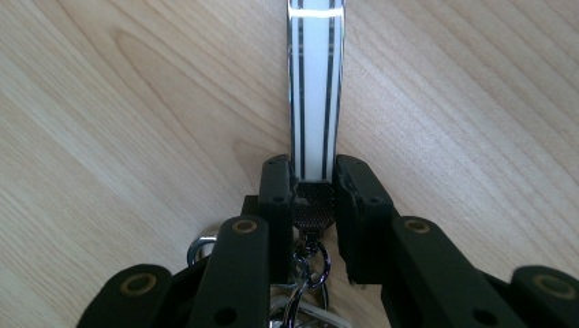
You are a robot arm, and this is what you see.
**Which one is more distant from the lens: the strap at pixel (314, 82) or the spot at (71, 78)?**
In terms of distance to the camera, between the strap at pixel (314, 82) and the spot at (71, 78) the larger belongs to the spot at (71, 78).

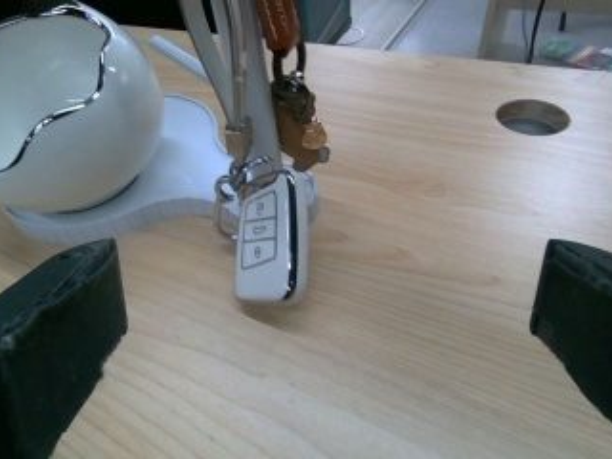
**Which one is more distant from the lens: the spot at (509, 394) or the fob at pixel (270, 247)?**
In terms of distance to the camera, between the spot at (509, 394) and the fob at pixel (270, 247) the larger belongs to the fob at pixel (270, 247).

